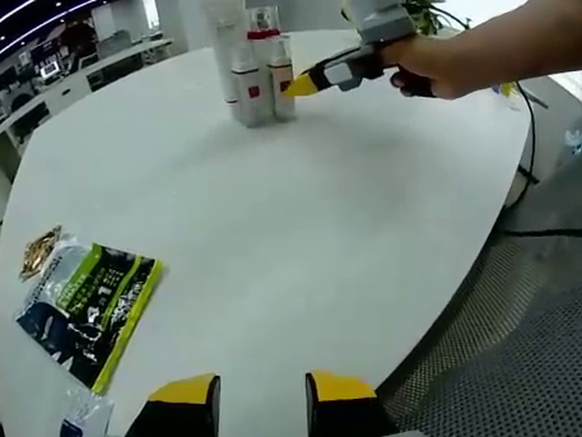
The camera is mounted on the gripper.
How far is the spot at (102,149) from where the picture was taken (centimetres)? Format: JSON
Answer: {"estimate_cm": 36.1}
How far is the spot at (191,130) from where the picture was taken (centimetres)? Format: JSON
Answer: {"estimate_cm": 35.9}
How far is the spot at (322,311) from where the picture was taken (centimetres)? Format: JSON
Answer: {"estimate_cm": 17.2}
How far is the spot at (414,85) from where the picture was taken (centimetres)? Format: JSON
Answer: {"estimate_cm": 28.1}
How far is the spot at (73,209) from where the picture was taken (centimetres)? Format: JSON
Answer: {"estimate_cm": 25.9}
